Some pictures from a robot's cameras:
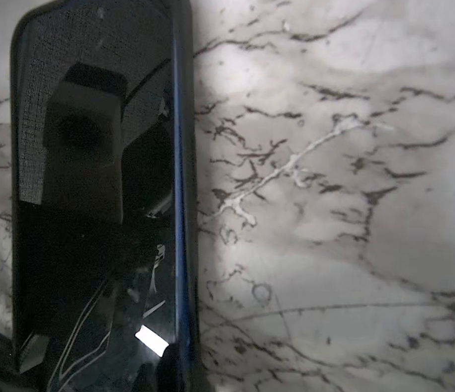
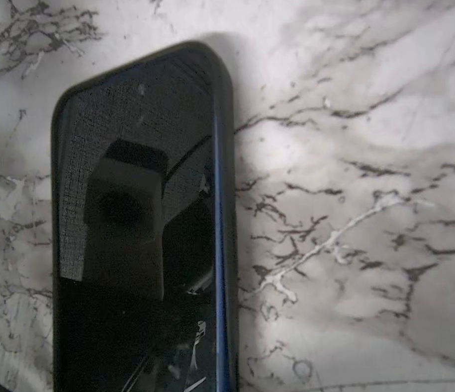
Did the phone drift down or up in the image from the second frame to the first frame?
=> Up
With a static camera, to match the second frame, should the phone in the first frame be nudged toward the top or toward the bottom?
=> Toward the bottom
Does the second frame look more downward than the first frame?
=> No
